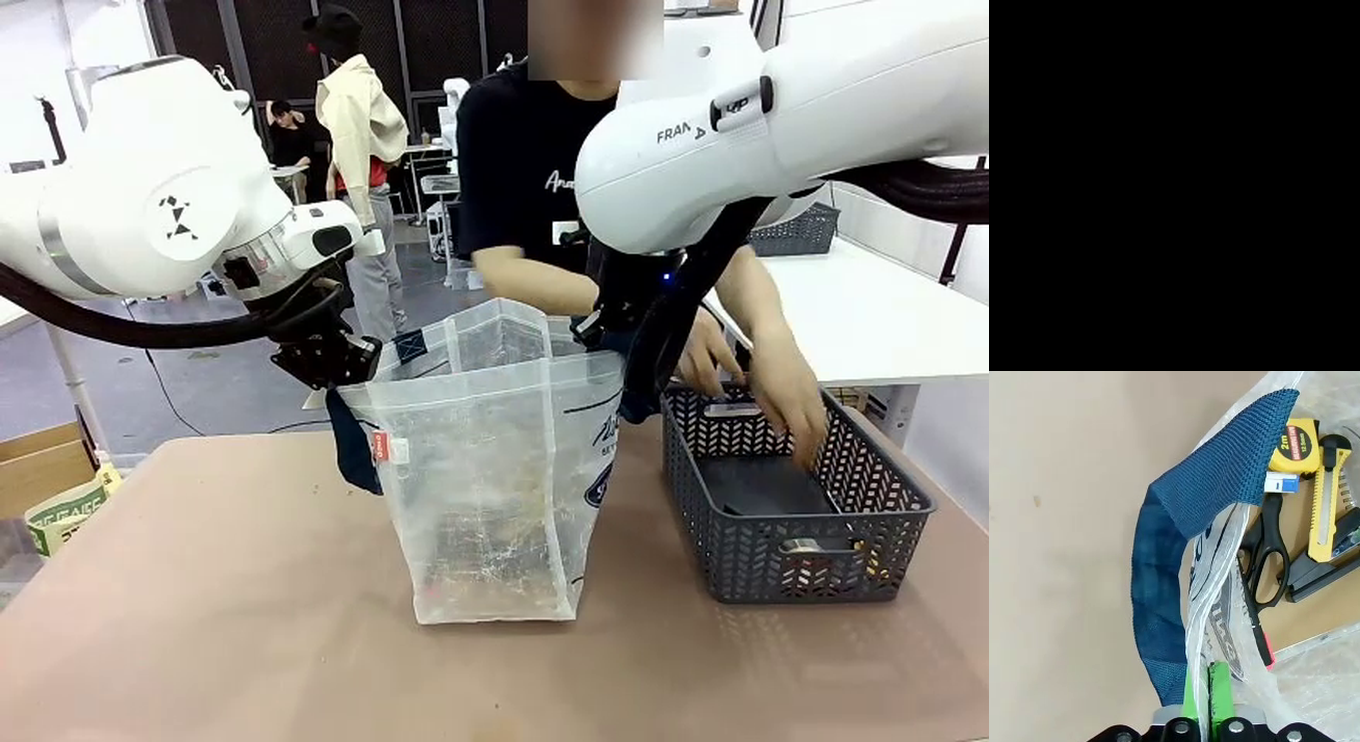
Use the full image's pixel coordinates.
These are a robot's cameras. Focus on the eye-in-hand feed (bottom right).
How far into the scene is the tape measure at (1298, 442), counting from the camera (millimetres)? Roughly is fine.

335mm

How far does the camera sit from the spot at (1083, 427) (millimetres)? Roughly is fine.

384mm

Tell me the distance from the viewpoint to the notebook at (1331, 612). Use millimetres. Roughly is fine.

384mm

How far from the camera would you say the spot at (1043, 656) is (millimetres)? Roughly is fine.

379mm

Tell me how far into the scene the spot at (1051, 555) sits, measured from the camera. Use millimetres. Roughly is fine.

381mm

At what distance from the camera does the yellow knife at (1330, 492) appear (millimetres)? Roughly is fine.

339mm

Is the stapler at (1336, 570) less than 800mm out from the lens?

Yes

